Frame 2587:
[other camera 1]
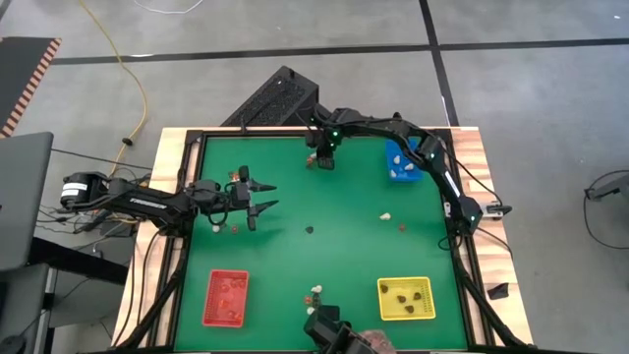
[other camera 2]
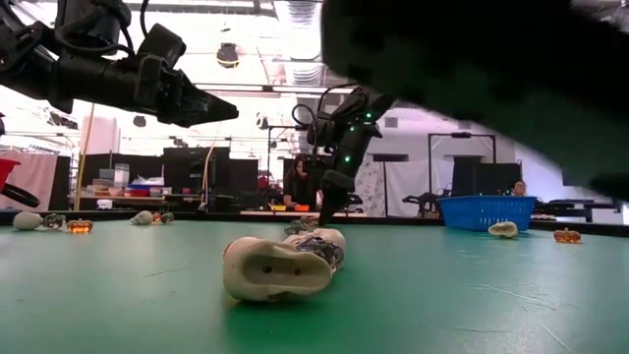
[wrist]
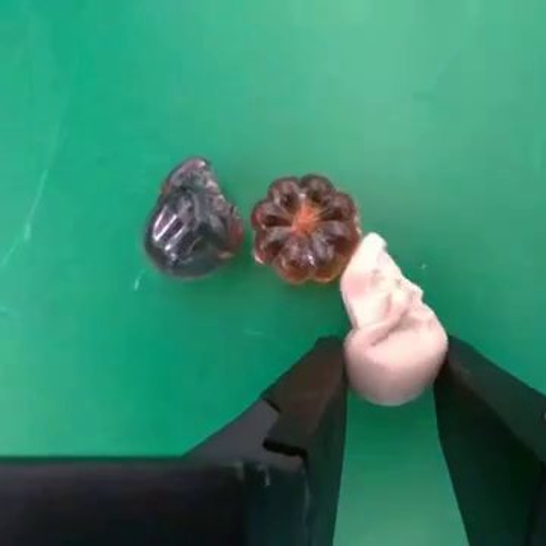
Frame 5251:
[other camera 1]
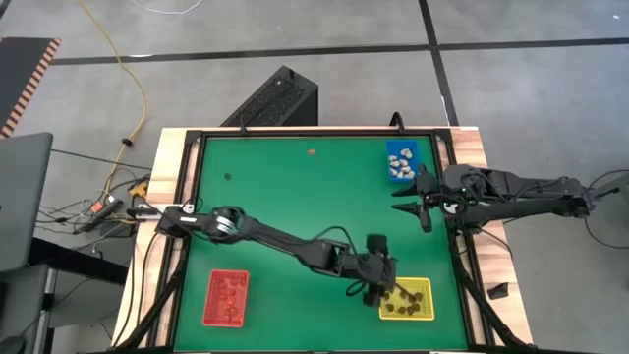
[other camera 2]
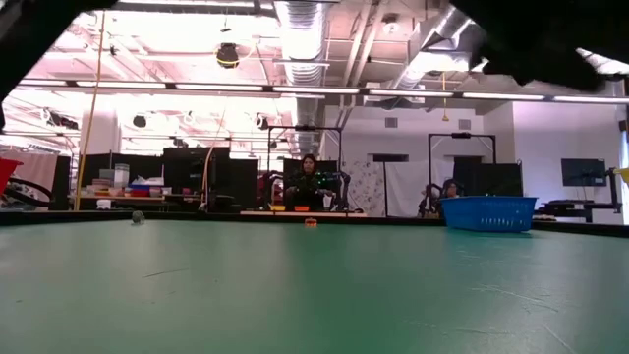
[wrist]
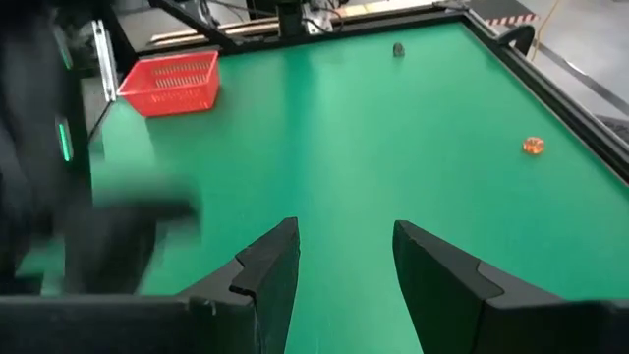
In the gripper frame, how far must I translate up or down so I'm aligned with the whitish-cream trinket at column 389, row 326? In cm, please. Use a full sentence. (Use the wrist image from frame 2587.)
According to the wrist camera, the whitish-cream trinket at column 389, row 326 sits relative to the claw's center line at 1.3 centimetres up.

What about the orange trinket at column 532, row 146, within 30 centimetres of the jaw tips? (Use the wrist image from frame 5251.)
nope

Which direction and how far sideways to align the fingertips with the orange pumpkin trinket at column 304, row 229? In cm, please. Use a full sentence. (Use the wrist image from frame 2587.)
The side-to-side move that centers the gripper on the orange pumpkin trinket at column 304, row 229 is 1.9 centimetres to the left.

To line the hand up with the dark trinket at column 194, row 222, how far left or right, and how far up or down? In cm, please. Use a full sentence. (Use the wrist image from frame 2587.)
For the TCP to aim directly at the dark trinket at column 194, row 222, the required in-plane correction is 4.1 centimetres to the left and 3.1 centimetres up.

